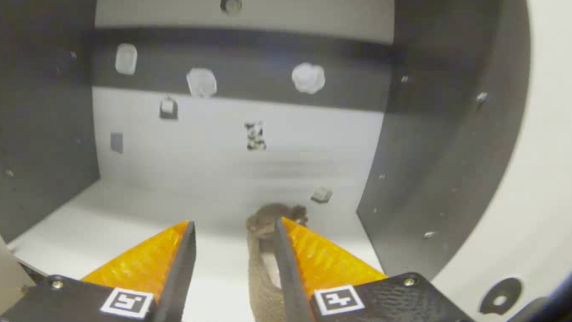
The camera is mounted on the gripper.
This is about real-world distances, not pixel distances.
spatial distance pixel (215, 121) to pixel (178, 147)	8.2cm.
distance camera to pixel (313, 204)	47.4cm.
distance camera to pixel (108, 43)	32.9cm.
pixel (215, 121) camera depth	39.9cm.
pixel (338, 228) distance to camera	43.2cm.
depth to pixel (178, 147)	41.6cm.
